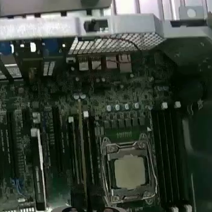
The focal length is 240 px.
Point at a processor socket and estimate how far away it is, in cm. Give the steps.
Location: (127, 172)
Endpoints: (127, 142), (131, 200)
Apparent size = √((131 - 127)² + (200 - 142)²) = 58 px
Actual size ≈ 8.1 cm
Depth = focal length × actual size / apparent size = 240 × 8.1 / 58 = 33.5 cm
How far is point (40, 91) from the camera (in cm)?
33.2
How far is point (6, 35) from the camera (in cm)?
18.2
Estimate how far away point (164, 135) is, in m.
0.349
